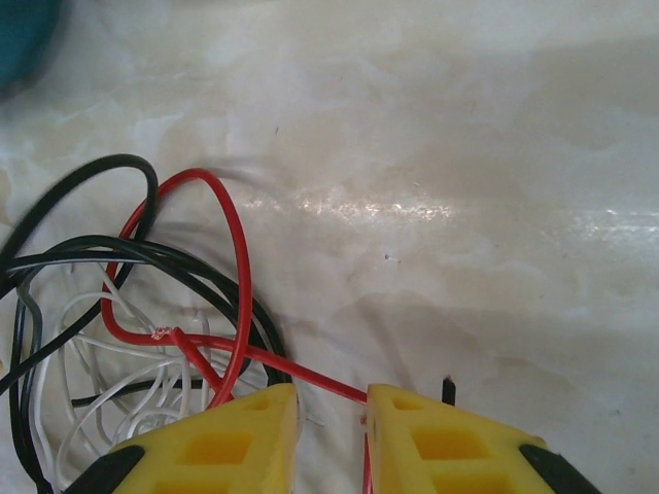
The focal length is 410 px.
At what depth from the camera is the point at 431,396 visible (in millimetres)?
114

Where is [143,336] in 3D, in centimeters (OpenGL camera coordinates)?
(-6.1, -2.8, -13.2)

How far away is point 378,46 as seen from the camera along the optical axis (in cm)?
10.6

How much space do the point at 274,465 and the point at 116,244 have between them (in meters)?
0.103

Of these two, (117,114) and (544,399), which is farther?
(117,114)

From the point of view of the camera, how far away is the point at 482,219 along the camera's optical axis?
0.337ft

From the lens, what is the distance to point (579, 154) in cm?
9.3

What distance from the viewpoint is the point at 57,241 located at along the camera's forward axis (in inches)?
6.27

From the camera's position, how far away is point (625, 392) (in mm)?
97

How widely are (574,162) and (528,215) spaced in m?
0.016

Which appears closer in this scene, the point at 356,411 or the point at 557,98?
the point at 557,98

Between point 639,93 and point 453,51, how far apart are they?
4.2 centimetres

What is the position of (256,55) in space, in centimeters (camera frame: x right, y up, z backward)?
(-2.1, 5.8, -11.8)

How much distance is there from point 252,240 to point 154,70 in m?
0.065

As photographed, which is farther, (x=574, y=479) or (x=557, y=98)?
(x=557, y=98)

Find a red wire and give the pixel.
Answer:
(244, 278)

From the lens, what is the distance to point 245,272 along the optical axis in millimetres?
113

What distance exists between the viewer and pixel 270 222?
0.408 feet
